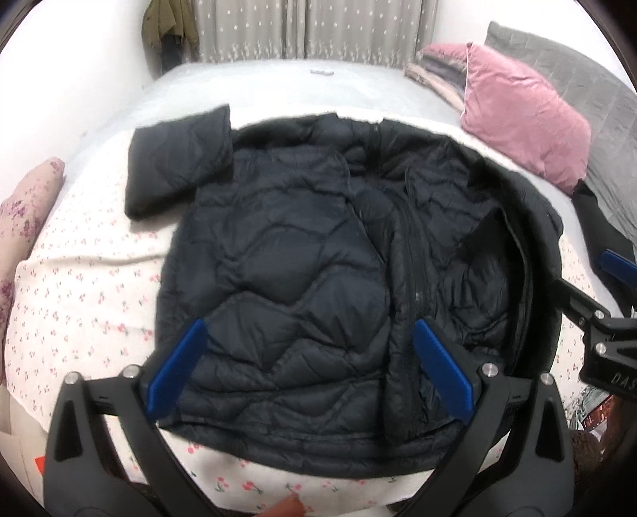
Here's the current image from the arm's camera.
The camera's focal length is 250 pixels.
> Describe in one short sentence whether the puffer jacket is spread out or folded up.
The jacket is mostly spread out, with one sleeve bent over at the upper left.
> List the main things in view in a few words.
Jacket, bed, printed sheet, pillows, curtain, gripper jaws
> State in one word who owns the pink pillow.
Unknown
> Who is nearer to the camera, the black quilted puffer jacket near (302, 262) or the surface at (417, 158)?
Going with the black quilted puffer jacket near (302, 262).
